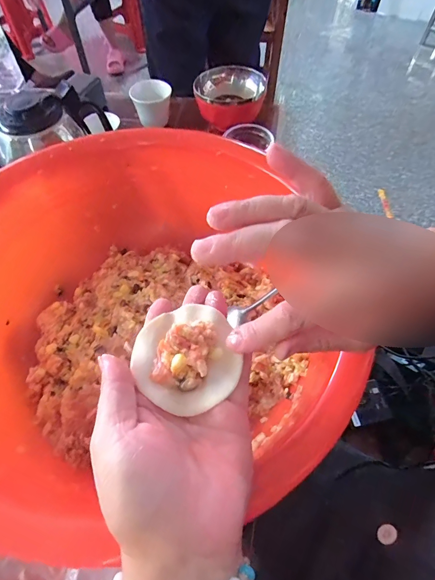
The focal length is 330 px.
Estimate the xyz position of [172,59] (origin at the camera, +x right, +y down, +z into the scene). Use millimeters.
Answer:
(-145, -727, 1111)

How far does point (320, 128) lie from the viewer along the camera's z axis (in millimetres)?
1946

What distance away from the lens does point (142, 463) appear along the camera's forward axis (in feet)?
0.505

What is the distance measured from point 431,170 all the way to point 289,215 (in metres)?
1.981

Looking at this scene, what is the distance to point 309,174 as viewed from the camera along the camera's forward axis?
20.7 centimetres

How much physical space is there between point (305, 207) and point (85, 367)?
24.6 cm

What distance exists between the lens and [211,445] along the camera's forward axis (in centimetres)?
18.2

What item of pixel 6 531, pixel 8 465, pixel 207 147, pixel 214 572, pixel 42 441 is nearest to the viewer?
pixel 214 572

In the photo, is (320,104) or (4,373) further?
(320,104)

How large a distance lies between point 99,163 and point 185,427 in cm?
33.7

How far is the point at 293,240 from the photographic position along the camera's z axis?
180 millimetres

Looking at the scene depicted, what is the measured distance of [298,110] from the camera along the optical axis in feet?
6.861

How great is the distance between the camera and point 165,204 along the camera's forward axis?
1.461 ft

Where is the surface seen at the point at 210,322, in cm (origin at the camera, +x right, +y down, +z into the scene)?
(-0.5, 2.3, 22.3)

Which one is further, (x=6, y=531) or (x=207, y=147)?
(x=207, y=147)

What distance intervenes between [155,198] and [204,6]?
0.860 meters

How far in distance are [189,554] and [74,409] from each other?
19.9cm

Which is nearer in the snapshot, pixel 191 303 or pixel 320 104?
pixel 191 303

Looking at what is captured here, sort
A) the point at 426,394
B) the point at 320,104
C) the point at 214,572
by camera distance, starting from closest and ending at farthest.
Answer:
the point at 214,572, the point at 426,394, the point at 320,104

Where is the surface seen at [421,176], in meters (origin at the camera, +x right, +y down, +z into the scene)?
(1.028, -0.565, 1.761)

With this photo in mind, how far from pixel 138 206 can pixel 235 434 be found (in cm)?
34.5

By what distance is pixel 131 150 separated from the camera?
0.405 metres

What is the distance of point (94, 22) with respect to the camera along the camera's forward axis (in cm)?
217.2
